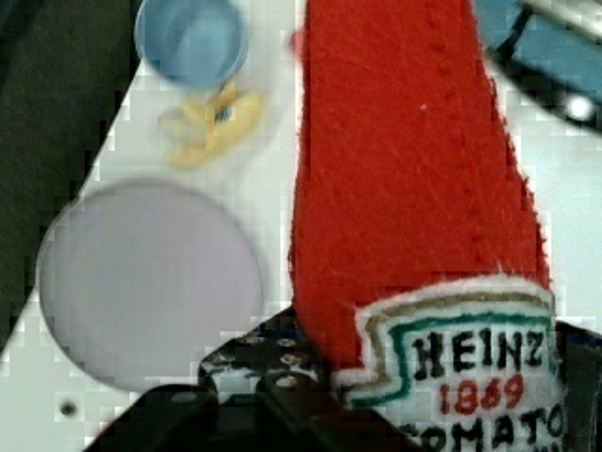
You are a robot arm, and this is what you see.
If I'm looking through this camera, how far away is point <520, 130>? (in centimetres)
61.2cm
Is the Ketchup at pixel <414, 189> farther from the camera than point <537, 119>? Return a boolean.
False
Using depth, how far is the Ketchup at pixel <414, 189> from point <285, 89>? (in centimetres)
46.2cm
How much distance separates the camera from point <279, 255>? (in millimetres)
581mm
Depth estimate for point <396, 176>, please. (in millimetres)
159mm
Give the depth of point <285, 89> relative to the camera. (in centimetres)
59.8cm
